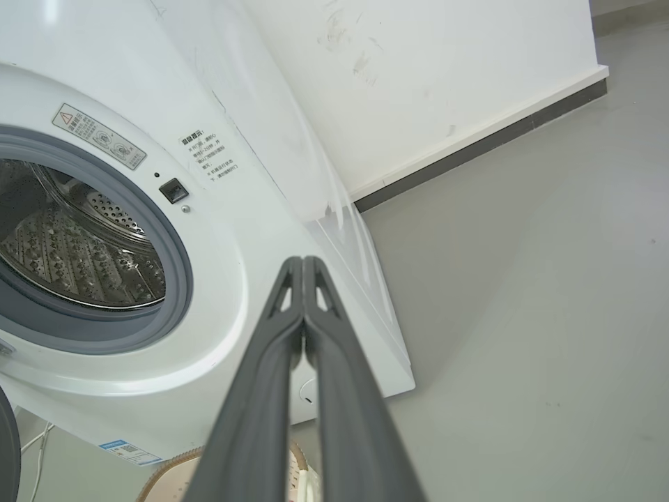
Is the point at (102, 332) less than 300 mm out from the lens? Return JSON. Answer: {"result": false}
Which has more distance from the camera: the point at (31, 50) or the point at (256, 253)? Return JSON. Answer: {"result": "point at (256, 253)"}
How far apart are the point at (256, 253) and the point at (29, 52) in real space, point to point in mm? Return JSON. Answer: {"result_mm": 258}
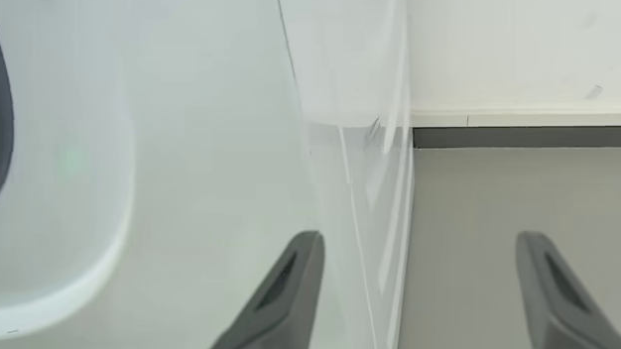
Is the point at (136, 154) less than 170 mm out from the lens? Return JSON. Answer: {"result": false}
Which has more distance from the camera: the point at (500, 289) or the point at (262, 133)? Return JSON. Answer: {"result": "point at (500, 289)"}
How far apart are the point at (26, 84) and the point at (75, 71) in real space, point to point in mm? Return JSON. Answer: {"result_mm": 31}
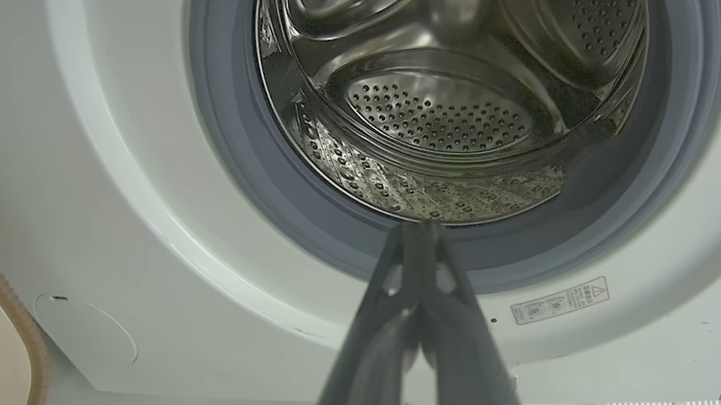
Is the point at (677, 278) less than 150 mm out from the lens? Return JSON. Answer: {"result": false}
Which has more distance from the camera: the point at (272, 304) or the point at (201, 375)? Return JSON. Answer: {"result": "point at (201, 375)"}
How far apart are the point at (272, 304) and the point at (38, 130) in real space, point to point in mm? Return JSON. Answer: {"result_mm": 224}
